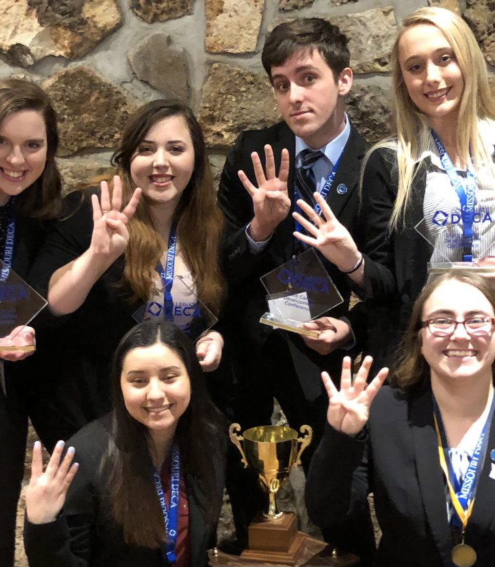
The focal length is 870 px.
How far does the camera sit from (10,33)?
2934 mm

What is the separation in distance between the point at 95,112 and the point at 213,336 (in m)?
0.99

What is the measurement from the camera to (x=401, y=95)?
242 cm

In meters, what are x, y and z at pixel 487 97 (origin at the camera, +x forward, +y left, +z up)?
(2.36, -0.65, 0.51)

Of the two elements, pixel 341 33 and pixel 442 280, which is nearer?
pixel 442 280

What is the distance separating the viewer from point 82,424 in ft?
7.94

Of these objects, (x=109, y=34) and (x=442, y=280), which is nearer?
(x=442, y=280)

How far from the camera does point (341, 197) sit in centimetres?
242

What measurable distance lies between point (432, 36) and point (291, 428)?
1.12 metres

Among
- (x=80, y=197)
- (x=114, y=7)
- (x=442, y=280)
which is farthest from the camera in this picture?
(x=114, y=7)

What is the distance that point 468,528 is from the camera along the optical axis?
190 centimetres

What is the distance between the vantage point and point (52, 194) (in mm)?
2432

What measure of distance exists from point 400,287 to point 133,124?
2.90 feet

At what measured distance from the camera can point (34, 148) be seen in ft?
7.73

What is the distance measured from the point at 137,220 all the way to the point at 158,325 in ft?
1.33

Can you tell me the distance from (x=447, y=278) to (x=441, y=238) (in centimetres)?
23

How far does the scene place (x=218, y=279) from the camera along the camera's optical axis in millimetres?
2475

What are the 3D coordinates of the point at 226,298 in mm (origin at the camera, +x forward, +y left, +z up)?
(2510, 62, -44)

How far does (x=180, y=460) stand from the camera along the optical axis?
2.15 metres

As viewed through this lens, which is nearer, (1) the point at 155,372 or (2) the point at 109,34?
(1) the point at 155,372

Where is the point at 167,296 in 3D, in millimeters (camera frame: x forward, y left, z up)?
(2400, 222, -35)

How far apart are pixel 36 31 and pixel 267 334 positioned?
1329 mm

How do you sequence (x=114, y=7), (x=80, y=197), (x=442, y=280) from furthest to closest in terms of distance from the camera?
1. (x=114, y=7)
2. (x=80, y=197)
3. (x=442, y=280)
